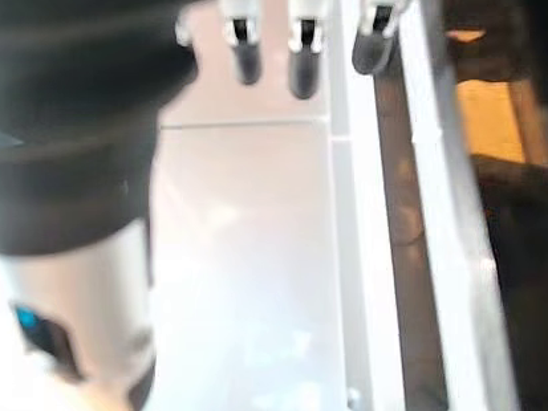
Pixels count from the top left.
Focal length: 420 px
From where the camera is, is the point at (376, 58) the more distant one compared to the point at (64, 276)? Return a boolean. true
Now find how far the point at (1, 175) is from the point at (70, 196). 0.009 meters
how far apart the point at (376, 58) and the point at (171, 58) 0.125 meters
